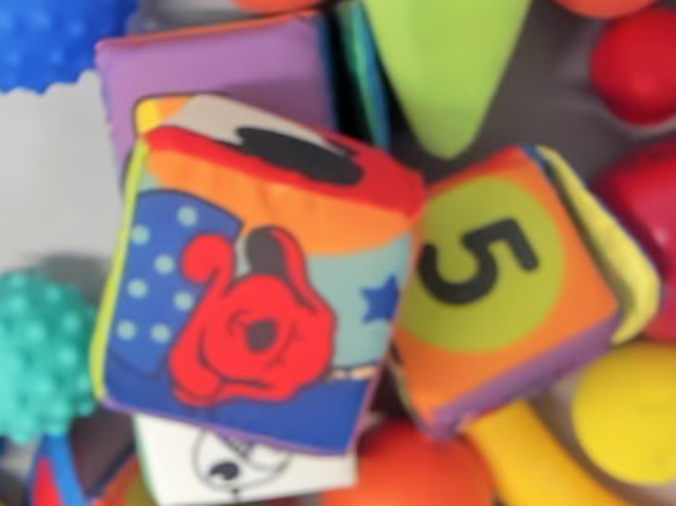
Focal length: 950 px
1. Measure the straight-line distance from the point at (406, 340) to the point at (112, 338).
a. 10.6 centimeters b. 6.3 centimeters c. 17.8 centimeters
a
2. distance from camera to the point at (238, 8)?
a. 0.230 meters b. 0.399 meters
b
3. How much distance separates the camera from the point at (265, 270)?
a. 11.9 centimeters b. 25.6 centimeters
b
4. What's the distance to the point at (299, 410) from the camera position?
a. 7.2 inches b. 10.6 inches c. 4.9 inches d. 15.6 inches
b
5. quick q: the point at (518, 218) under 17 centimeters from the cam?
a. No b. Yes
a
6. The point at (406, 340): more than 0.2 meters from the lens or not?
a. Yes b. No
a
